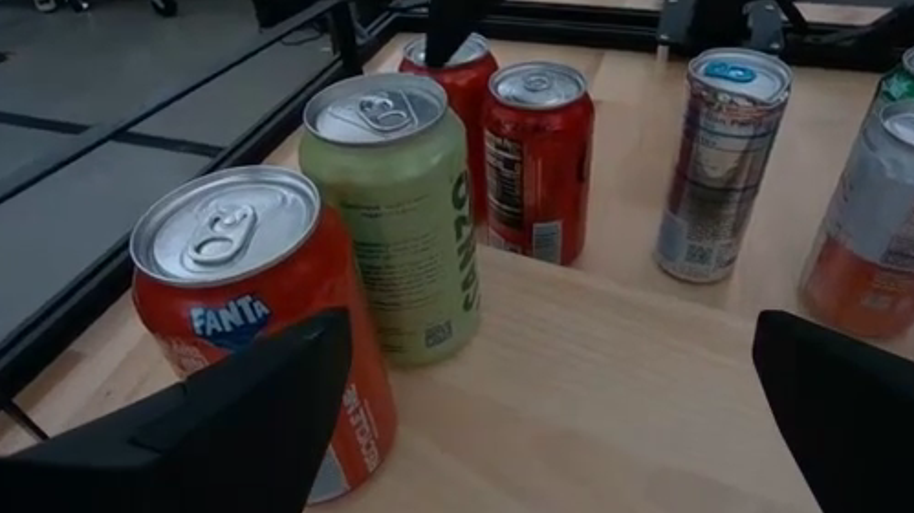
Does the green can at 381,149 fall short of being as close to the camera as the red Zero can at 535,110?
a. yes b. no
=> b
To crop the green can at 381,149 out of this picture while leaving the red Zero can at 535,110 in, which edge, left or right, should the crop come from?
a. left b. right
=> a
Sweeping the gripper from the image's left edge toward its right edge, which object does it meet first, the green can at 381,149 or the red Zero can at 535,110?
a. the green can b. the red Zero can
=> a
